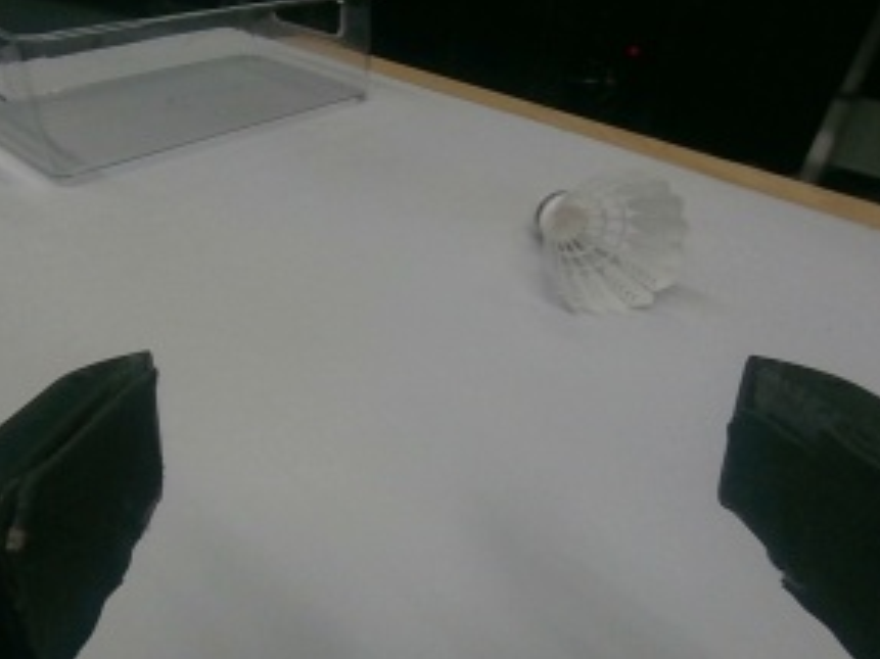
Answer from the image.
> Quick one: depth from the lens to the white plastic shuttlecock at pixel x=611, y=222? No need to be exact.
313 millimetres
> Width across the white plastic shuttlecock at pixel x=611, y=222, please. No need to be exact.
61 millimetres
